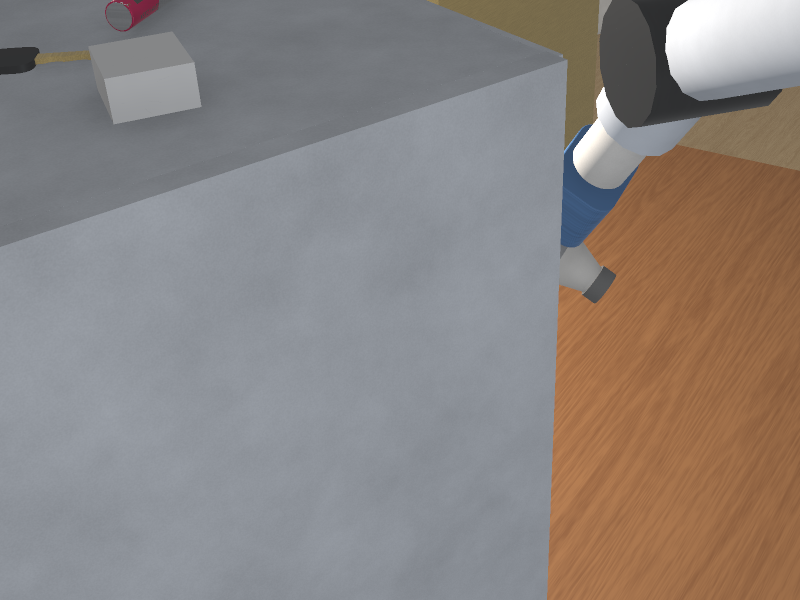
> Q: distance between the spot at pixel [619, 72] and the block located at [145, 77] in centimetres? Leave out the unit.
38.9
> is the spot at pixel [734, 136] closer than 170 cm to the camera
no
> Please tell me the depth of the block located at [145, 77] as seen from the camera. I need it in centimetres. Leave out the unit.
39.7
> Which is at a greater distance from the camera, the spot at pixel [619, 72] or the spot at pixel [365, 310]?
spot at pixel [619, 72]
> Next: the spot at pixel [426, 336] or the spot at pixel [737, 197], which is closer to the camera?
spot at pixel [426, 336]
